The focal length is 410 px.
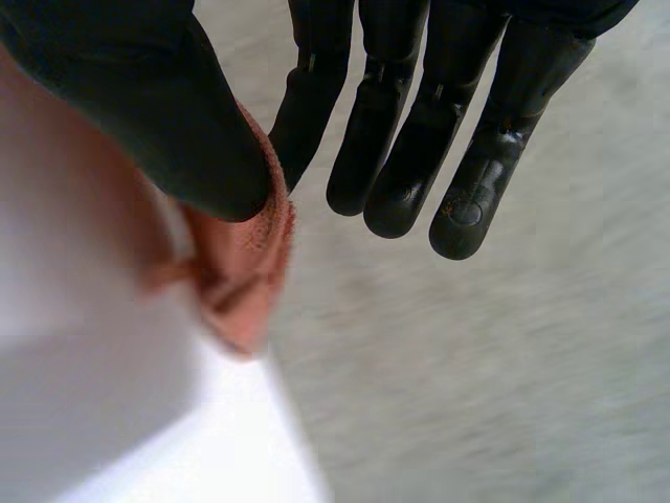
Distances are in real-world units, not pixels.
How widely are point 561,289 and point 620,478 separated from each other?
0.227 meters

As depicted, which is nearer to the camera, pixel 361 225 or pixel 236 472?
pixel 236 472

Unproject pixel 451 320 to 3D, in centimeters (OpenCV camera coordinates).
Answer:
(15.2, 9.1, 52.0)

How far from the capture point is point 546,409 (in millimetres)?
496

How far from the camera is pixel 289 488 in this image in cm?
50.0

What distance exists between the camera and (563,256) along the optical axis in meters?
0.504

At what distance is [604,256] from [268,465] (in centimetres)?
47.1

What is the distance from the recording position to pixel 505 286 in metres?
0.513

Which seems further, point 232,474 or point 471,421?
point 471,421

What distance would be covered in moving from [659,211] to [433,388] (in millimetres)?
346

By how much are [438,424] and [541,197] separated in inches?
12.30

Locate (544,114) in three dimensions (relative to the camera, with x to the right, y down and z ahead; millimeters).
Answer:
(269, -168, 516)

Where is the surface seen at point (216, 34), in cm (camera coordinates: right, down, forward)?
(-16.8, -31.1, 59.6)

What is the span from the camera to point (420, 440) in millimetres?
517

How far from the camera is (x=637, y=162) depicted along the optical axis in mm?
497

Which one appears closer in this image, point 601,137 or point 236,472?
point 236,472

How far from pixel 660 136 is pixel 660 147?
1.3 cm

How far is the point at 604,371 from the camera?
48.9 cm

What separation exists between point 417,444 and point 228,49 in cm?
59.6

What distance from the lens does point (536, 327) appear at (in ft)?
1.654

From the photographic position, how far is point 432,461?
513 mm
